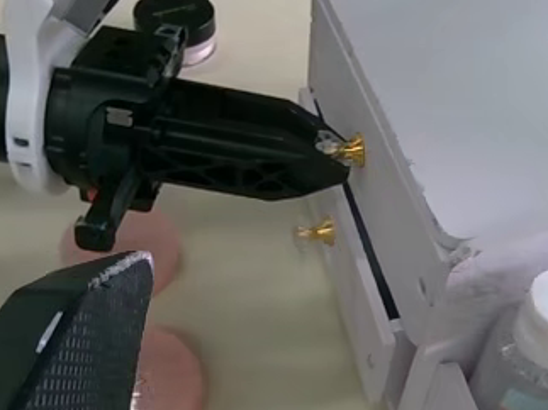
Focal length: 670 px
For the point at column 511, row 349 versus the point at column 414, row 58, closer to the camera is the point at column 511, row 349.
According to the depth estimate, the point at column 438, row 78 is 25 centimetres from the camera.
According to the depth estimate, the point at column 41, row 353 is 7 centimetres from the camera.
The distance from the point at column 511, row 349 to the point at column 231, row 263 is 16 centimetres.
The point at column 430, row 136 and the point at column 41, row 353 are 18 centimetres apart.
